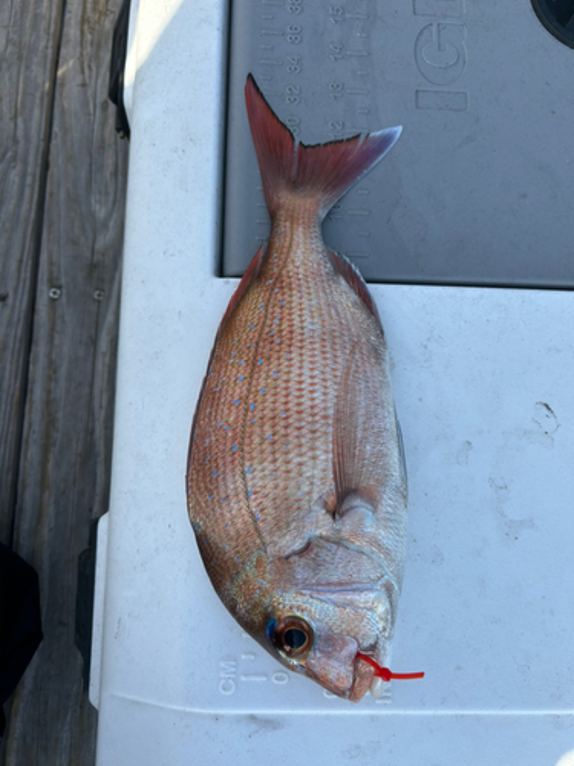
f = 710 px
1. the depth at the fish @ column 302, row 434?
373 mm
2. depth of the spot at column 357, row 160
431 mm
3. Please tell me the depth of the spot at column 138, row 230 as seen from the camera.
434 mm
